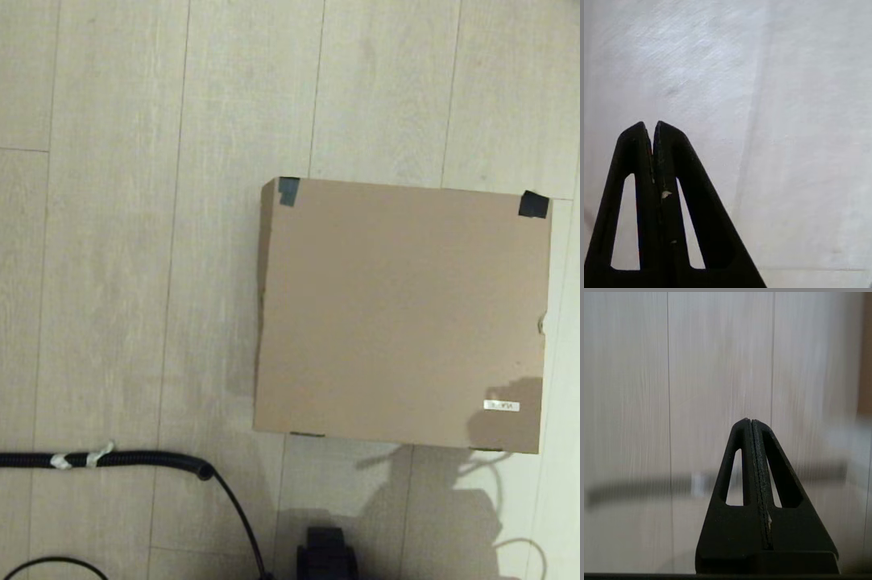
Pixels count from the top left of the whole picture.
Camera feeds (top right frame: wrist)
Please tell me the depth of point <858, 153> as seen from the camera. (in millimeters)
569

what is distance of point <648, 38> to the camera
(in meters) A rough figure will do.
0.46

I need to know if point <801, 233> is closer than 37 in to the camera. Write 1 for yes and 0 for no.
1

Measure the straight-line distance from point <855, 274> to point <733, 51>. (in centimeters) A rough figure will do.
34

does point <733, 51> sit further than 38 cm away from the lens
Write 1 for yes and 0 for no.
1

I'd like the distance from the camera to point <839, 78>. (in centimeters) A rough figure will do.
53

